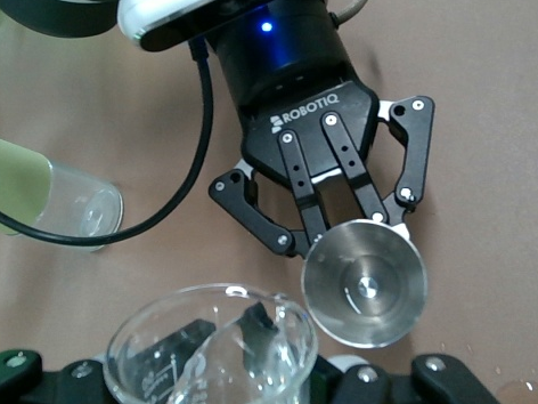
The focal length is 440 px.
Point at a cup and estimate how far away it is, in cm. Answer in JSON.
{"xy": [211, 362], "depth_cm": 13.1}
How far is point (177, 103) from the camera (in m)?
0.441
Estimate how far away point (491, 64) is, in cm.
31.0
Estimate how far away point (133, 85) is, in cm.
48.0
